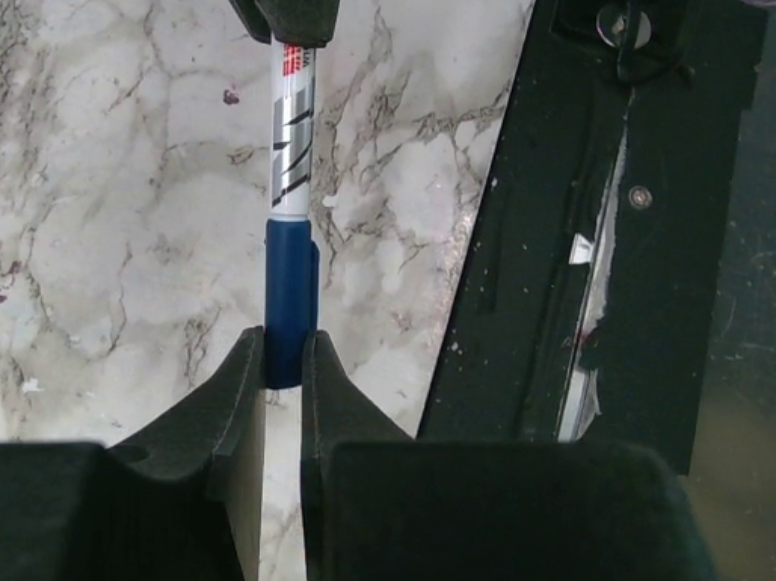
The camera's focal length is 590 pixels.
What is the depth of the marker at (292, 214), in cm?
13.7
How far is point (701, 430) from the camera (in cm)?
27.5
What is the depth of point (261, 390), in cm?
10.3
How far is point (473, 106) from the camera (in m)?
0.314
